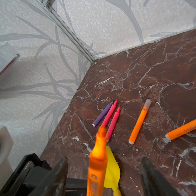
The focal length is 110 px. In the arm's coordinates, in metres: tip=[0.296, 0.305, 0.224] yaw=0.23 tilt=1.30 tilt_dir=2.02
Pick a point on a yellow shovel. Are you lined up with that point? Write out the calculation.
Yellow shovel: pixel (112, 167)
Where the gripper would land if lowered straight down: (101, 161)
Gap right in the picture ≈ -0.120 m (as if seen from straight overhead; perspective puts the point's pixel right of the landing spot)
Gap up in the picture ≈ 0.050 m (as if seen from straight overhead; perspective puts the point's pixel below the landing spot)
Picture right, in the arm's axes = (cos(yaw), sin(yaw)) = (cos(0.23), sin(0.23)) = (0.974, 0.228)
Picture up, in the arm's axes = (-sin(yaw), cos(yaw)) = (-0.228, 0.974)
Move = gap right * picture right + gap up * picture up = -0.120 * (0.974, 0.228) + 0.050 * (-0.228, 0.974) = (-0.128, 0.021) m
New position = tip + move = (0.296, 0.305) + (-0.128, 0.021) = (0.168, 0.326) m
Length of the move = sqrt((-0.128)^2 + 0.021^2) = 0.130 m
Lined up (within 0.02 m)? 0.130 >= 0.02, so no
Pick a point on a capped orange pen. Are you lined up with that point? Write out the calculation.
Capped orange pen: pixel (138, 123)
Where the gripper would land if lowered straight down: (101, 161)
Gap right in the picture ≈ -0.021 m (as if seen from straight overhead; perspective puts the point's pixel right of the landing spot)
Gap up in the picture ≈ 0.136 m
Picture right, in the arm's axes = (cos(yaw), sin(yaw)) = (cos(0.23), sin(0.23)) = (0.974, 0.228)
Picture up, in the arm's axes = (-sin(yaw), cos(yaw)) = (-0.228, 0.974)
Move = gap right * picture right + gap up * picture up = -0.021 * (0.974, 0.228) + 0.136 * (-0.228, 0.974) = (-0.051, 0.128) m
New position = tip + move = (0.296, 0.305) + (-0.051, 0.128) = (0.245, 0.433) m
Length of the move = sqrt((-0.051)^2 + 0.128^2) = 0.138 m
Lined up (within 0.02 m)? 0.138 >= 0.02, so no
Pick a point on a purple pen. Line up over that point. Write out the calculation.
Purple pen: pixel (103, 112)
Where the gripper would land if lowered straight down: (101, 161)
Gap right in the picture ≈ -0.144 m
Gap up in the picture ≈ 0.228 m
Picture right, in the arm's axes = (cos(yaw), sin(yaw)) = (cos(0.23), sin(0.23)) = (0.974, 0.228)
Picture up, in the arm's axes = (-sin(yaw), cos(yaw)) = (-0.228, 0.974)
Move = gap right * picture right + gap up * picture up = -0.144 * (0.974, 0.228) + 0.228 * (-0.228, 0.974) = (-0.192, 0.189) m
New position = tip + move = (0.296, 0.305) + (-0.192, 0.189) = (0.104, 0.494) m
Length of the move = sqrt((-0.192)^2 + 0.189^2) = 0.269 m
Lined up to begin with (within 0.02 m)? 0.269 >= 0.02, so no
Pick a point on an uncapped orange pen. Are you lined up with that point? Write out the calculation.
Uncapped orange pen: pixel (194, 124)
Where the gripper would land if lowered straight down: (101, 161)
Gap right in the picture ≈ 0.093 m
Gap up in the picture ≈ 0.093 m
Picture right, in the arm's axes = (cos(yaw), sin(yaw)) = (cos(0.23), sin(0.23)) = (0.974, 0.228)
Picture up, in the arm's axes = (-sin(yaw), cos(yaw)) = (-0.228, 0.974)
Move = gap right * picture right + gap up * picture up = 0.093 * (0.974, 0.228) + 0.093 * (-0.228, 0.974) = (0.069, 0.112) m
New position = tip + move = (0.296, 0.305) + (0.069, 0.112) = (0.365, 0.417) m
Length of the move = sqrt(0.069^2 + 0.112^2) = 0.132 m
Lined up (within 0.02 m)? 0.132 >= 0.02, so no
